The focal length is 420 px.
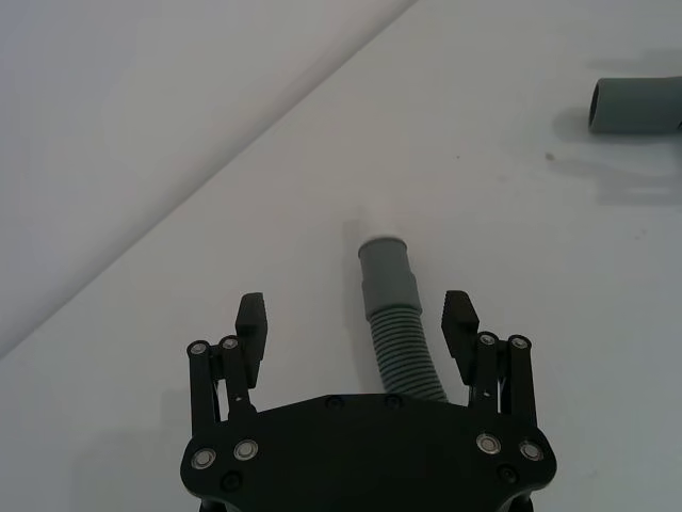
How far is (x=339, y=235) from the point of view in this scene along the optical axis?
0.866 ft

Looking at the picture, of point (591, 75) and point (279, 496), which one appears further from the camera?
point (591, 75)

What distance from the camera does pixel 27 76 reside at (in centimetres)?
23.7

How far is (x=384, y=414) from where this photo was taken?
106 millimetres

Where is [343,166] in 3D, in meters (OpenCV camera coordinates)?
(0.003, -0.064, 0.294)

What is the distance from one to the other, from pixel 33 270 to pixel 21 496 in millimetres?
136

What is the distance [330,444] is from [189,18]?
301 mm

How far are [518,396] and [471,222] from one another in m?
0.139

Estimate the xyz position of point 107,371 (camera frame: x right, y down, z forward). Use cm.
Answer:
(-13.7, 6.7, 24.5)

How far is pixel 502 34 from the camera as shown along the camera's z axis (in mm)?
329

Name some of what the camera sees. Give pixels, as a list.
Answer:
- ribbed hose (400, 341)

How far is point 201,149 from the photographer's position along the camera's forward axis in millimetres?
329

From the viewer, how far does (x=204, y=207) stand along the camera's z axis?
0.303 meters

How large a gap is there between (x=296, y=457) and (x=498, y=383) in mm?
68

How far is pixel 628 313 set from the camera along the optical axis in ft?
0.672

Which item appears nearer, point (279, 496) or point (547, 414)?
point (279, 496)

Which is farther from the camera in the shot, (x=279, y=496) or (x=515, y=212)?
(x=515, y=212)

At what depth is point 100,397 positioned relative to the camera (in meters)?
0.237
